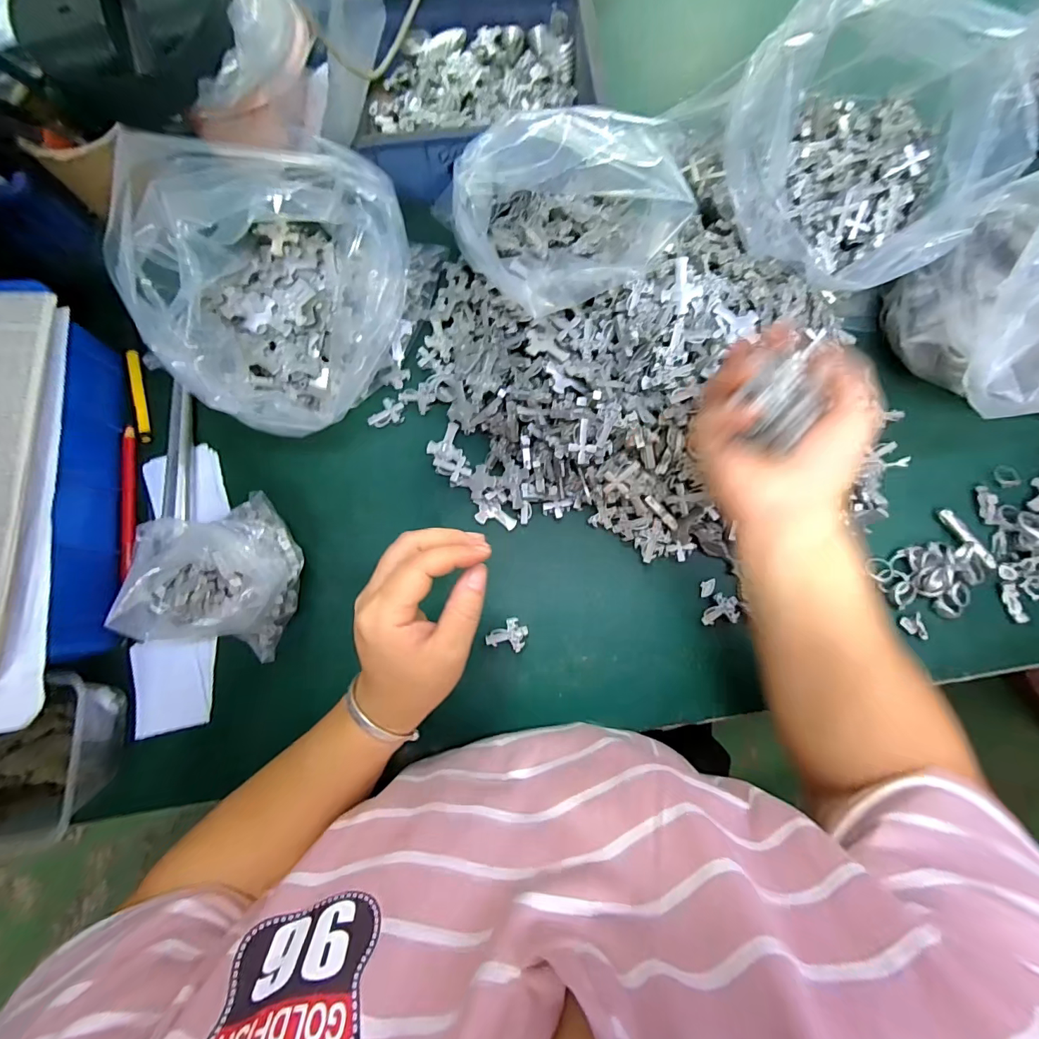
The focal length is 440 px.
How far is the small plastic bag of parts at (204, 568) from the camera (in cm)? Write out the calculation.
Endpoints: (113, 604), (297, 604)
True size ~ 14.5 cm
Apparent size = 297 - 113 = 184 px
Distance = focal length * true size / apparent size = 440 * 14.5 / 184 = 34.7 cm
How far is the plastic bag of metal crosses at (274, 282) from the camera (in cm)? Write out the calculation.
Endpoints: (264, 149), (264, 433)
True size ~ 22.5 cm
Apparent size = 433 - 149 = 284 px
Distance = focal length * true size / apparent size = 440 * 22.5 / 284 = 34.9 cm
